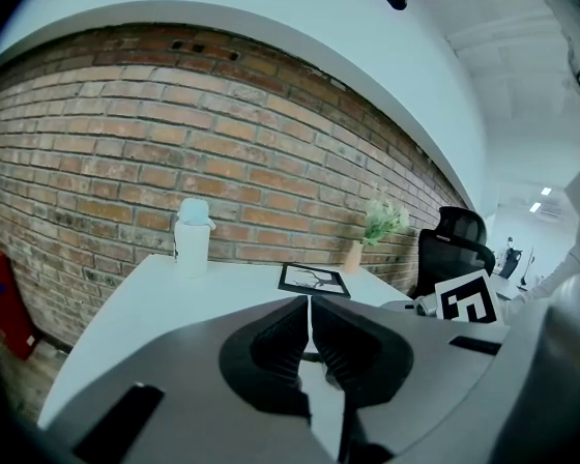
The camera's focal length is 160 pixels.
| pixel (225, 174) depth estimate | 15.9 inches |
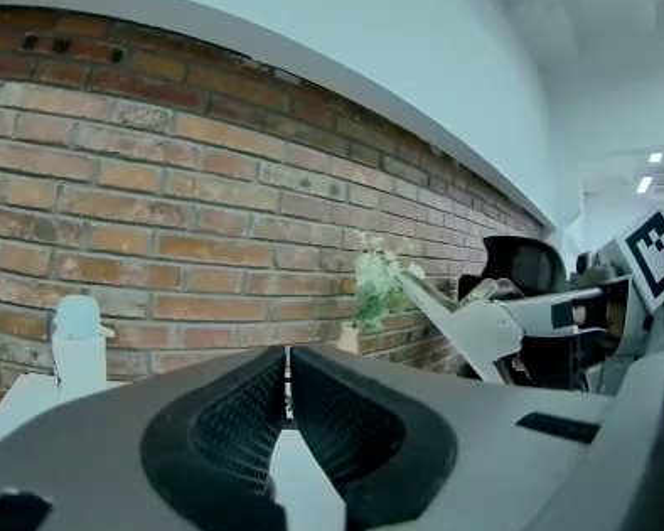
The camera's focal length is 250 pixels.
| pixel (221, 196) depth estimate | 17.4 inches |
